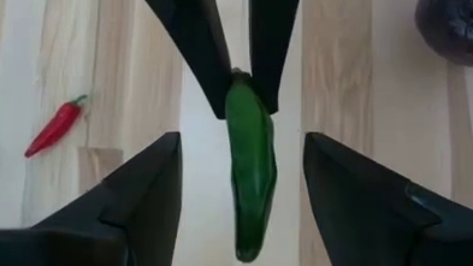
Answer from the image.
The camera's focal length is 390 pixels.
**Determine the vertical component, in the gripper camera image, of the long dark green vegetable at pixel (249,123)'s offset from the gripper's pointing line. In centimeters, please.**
The vertical component of the long dark green vegetable at pixel (249,123)'s offset from the gripper axis, in the wrist image, is 0.8 cm up.

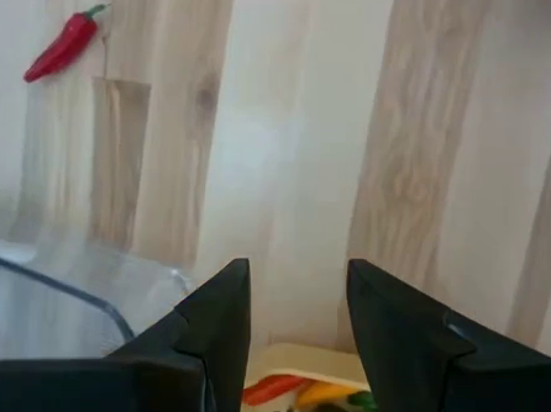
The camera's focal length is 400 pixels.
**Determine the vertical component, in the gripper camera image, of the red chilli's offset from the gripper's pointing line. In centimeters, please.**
The vertical component of the red chilli's offset from the gripper axis, in the wrist image, is 6.4 cm up.

